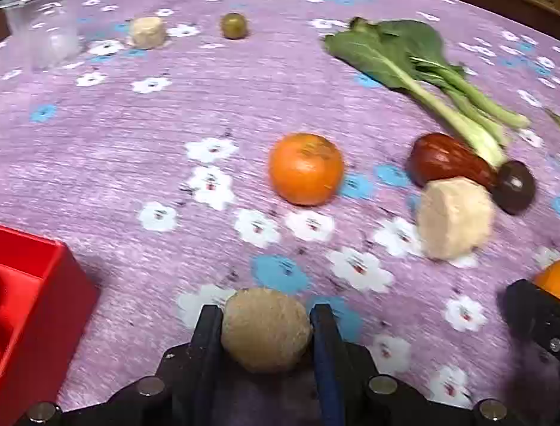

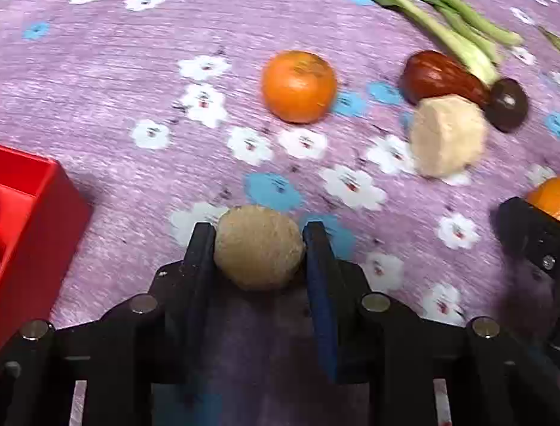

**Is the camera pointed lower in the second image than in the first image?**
yes

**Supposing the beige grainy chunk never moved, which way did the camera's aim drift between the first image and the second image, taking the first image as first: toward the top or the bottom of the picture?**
the bottom

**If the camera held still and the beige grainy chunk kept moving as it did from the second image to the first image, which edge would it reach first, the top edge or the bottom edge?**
the bottom edge

